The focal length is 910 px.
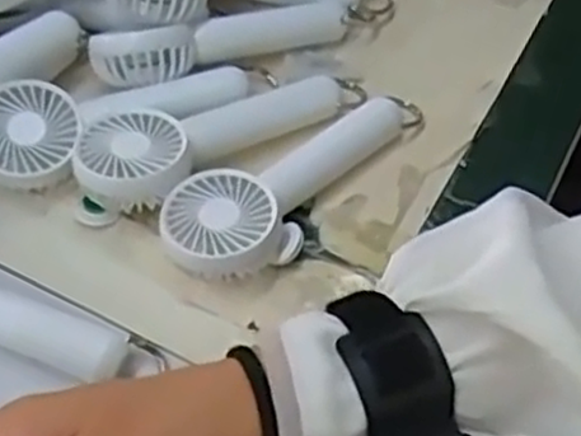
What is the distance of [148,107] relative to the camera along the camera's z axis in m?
0.485

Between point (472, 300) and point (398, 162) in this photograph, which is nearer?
point (472, 300)

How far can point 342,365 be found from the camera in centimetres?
32.6

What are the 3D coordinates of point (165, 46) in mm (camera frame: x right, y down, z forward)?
(-68, -94, 502)

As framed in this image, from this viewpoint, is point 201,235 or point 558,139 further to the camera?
point 558,139

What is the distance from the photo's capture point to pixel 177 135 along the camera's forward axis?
0.473 m

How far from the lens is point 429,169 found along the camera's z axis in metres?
0.496

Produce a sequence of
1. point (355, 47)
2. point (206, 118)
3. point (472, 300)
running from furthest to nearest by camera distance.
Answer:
point (355, 47) > point (206, 118) > point (472, 300)

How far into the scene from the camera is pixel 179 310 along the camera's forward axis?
0.455 metres

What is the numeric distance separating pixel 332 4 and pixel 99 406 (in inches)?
12.25

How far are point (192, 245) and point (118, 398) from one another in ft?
0.428

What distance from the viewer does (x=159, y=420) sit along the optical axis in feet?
1.022

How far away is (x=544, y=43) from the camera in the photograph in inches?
21.37

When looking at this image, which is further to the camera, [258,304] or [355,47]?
[355,47]

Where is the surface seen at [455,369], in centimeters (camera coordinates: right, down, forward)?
(6.0, 5.5, 33.1)

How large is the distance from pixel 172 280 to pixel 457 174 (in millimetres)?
161

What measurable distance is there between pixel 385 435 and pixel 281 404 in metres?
0.039

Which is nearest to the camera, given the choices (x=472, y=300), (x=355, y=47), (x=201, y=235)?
(x=472, y=300)

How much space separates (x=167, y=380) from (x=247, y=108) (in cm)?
20.9

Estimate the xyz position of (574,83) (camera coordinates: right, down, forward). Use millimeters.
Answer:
(169, -80, 533)

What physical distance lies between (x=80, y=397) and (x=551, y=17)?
0.378m

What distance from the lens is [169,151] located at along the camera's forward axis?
0.466 metres

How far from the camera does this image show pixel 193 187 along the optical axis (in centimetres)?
45.8
